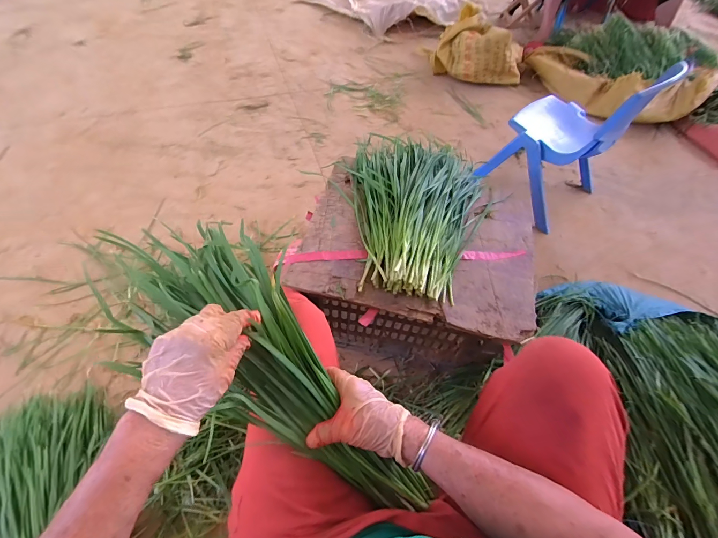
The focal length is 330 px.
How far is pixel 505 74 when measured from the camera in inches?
63.17

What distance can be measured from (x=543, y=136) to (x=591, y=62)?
902mm

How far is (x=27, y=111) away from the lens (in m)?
1.301

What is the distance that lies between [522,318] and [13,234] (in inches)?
56.46

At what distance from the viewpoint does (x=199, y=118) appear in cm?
130.8

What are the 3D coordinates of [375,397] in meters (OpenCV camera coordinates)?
(0.021, 0.161, 0.409)

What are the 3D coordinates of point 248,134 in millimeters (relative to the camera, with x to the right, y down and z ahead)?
(-452, -551, 1337)

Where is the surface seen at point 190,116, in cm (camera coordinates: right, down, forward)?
(-68.1, -61.6, 131.8)

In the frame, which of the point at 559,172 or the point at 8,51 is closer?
the point at 559,172

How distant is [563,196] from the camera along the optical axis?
1.214 m

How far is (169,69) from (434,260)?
5.412 feet

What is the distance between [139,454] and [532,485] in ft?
1.218

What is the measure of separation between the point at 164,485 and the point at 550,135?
1.437 metres

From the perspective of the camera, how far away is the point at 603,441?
373 millimetres

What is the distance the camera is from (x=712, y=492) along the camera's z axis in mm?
653

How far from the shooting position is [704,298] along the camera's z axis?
3.644 ft

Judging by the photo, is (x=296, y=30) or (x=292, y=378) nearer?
(x=292, y=378)

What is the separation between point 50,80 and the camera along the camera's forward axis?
142.7 centimetres

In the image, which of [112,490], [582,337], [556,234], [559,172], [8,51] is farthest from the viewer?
[8,51]

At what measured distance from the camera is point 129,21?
69.17 inches

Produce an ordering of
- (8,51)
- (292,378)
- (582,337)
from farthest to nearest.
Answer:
(8,51), (582,337), (292,378)

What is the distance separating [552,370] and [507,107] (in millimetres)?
1463

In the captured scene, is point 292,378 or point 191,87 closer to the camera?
point 292,378
